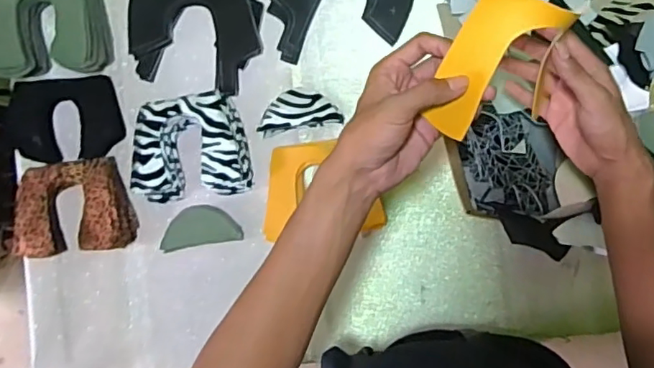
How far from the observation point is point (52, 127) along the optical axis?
84.4cm

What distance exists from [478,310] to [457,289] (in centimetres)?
3.9

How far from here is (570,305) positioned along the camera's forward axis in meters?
0.703

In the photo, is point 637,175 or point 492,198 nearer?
point 637,175

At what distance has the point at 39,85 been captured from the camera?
841mm

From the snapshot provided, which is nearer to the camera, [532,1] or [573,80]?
[532,1]

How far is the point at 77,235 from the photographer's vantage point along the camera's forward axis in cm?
83.8

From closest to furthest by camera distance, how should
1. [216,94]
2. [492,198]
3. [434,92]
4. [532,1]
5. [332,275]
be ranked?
[532,1]
[434,92]
[332,275]
[492,198]
[216,94]

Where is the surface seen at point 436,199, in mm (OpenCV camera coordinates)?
(154, 22, 742)

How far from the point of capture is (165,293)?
32.26 inches

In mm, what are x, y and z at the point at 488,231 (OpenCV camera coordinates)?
(224, 65, 728)

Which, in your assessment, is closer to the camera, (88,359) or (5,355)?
(88,359)

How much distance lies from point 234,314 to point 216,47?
1.581ft

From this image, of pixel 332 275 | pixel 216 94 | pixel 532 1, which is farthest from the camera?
pixel 216 94

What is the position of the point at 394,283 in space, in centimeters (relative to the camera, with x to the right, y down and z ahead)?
(9.7, 13.8, 75.2)

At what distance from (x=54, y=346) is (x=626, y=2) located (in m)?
0.908

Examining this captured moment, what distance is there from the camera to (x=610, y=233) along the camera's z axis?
0.453 m

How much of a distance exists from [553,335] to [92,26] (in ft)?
2.542

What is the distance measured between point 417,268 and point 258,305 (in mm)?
363

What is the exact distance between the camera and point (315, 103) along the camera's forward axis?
0.756m

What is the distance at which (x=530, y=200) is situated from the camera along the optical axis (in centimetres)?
64.0

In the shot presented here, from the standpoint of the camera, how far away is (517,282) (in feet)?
2.356

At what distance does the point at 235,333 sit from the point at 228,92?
0.448 meters
